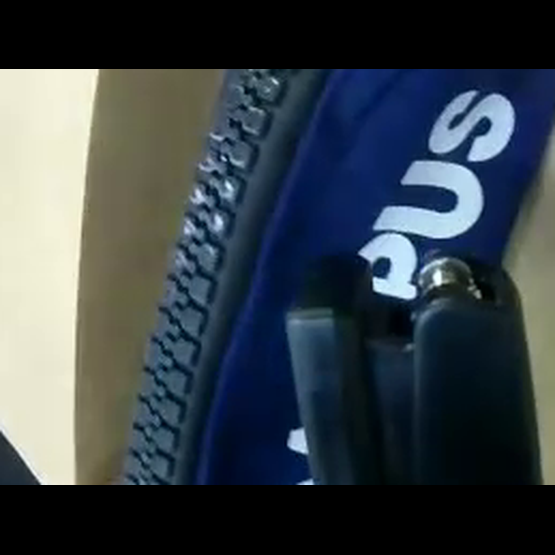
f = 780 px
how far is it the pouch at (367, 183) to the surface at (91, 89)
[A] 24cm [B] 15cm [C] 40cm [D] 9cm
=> D
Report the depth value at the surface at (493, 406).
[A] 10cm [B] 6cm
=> A
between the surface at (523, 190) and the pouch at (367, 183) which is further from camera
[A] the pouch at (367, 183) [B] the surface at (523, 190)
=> B
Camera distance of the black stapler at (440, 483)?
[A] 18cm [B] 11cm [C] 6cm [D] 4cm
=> B
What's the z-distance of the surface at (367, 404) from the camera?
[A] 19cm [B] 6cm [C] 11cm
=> C
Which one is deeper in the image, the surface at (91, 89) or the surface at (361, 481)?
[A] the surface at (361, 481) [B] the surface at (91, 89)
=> B
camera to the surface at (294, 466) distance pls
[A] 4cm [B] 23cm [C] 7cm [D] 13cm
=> B
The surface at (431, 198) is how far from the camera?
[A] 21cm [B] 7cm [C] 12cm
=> A
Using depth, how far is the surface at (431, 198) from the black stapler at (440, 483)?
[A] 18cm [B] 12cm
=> B
